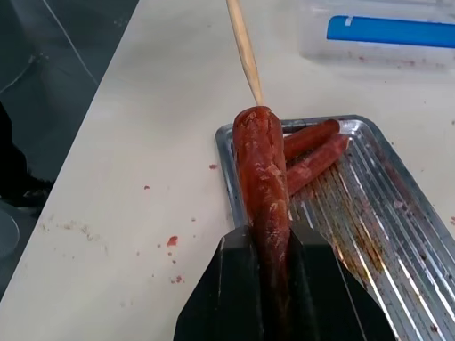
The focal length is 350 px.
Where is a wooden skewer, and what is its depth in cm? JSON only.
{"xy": [241, 27], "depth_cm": 15.0}
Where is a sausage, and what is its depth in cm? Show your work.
Location: (306, 139)
Opposite edges: (305, 127), (315, 148)
Span in pixels = √((315 - 305)² + (148 - 127)²) = 23 px
Physical span ≈ 1.7 cm
Depth = focal length × physical span / span in pixels = 350 × 1.7 / 23 = 25.9 cm
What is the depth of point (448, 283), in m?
0.208
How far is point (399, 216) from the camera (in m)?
0.235
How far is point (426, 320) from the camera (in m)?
0.193
